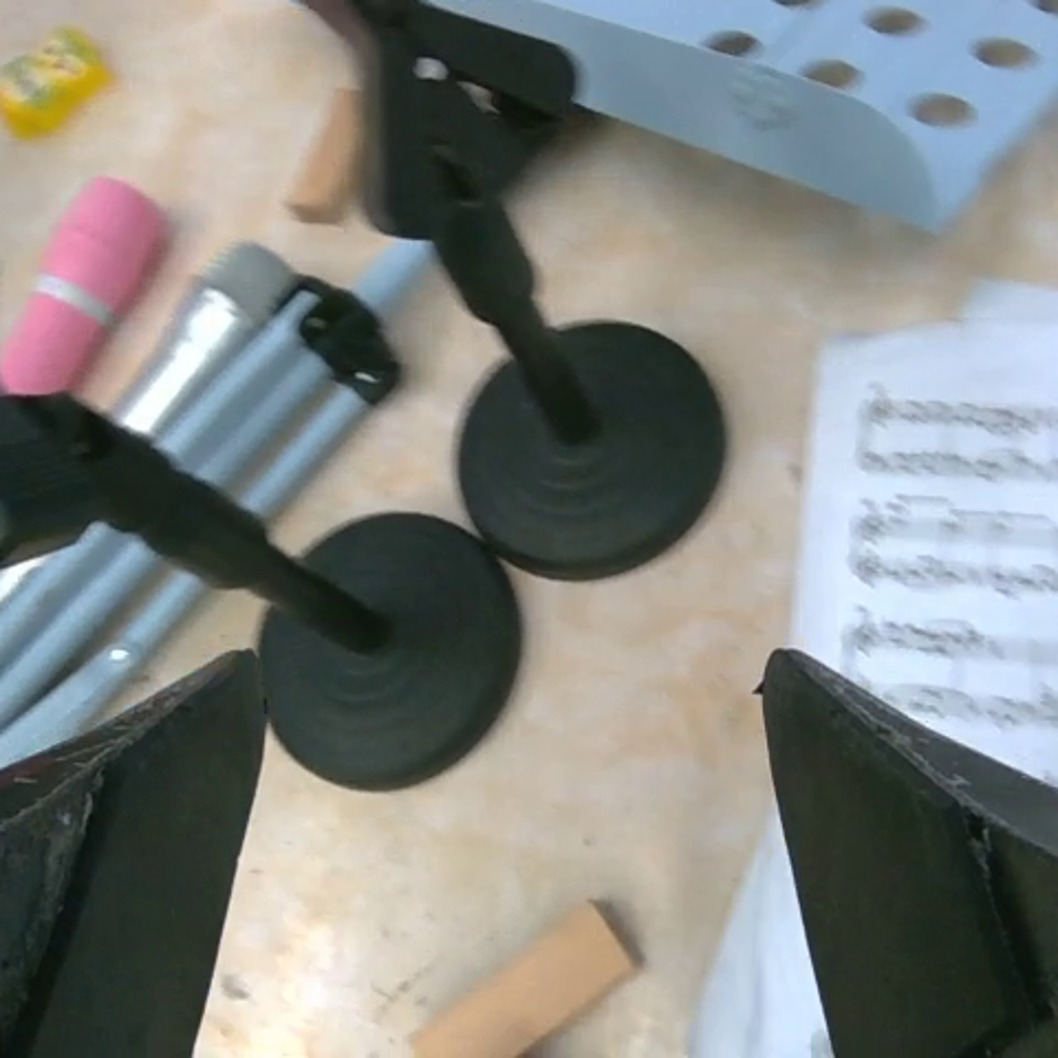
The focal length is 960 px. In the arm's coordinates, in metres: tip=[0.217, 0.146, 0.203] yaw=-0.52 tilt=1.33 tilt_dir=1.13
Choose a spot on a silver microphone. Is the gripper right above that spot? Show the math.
Silver microphone: at (243, 285)
Where the gripper would land: (697, 838)
Offset right in the image ≈ -0.173 m
Offset up in the image ≈ 0.232 m
Image right, in the arm's axes = (cos(yaw), sin(yaw)) = (cos(-0.52), sin(-0.52)) = (0.868, -0.497)
Image up, in the arm's axes = (-sin(yaw), cos(yaw)) = (0.497, 0.868)
Move = offset right × image right + offset up × image up = -0.173 × (0.868, -0.497) + 0.232 × (0.497, 0.868) = (-0.035, 0.287) m
Goal = tip + move = (0.217, 0.146) + (-0.035, 0.287) = (0.182, 0.433) m
Distance to move = √((-0.035)² + 0.287²) = 0.289 m
Lined up (within 0.02 m)? 0.289 ≥ 0.02, so no
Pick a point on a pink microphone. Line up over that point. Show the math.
Pink microphone: at (113, 230)
Where the gripper would land: (697, 838)
Offset right in the image ≈ -0.259 m
Offset up in the image ≈ 0.292 m
Image right, in the arm's axes = (cos(yaw), sin(yaw)) = (cos(-0.52), sin(-0.52)) = (0.868, -0.497)
Image up, in the arm's axes = (-sin(yaw), cos(yaw)) = (0.497, 0.868)
Move = offset right × image right + offset up × image up = -0.259 × (0.868, -0.497) + 0.292 × (0.497, 0.868) = (-0.080, 0.382) m
Goal = tip + move = (0.217, 0.146) + (-0.080, 0.382) = (0.137, 0.528) m
Distance to move = √((-0.080)² + 0.382²) = 0.390 m
Lined up before moving (within 0.02 m)? 0.390 ≥ 0.02, so no
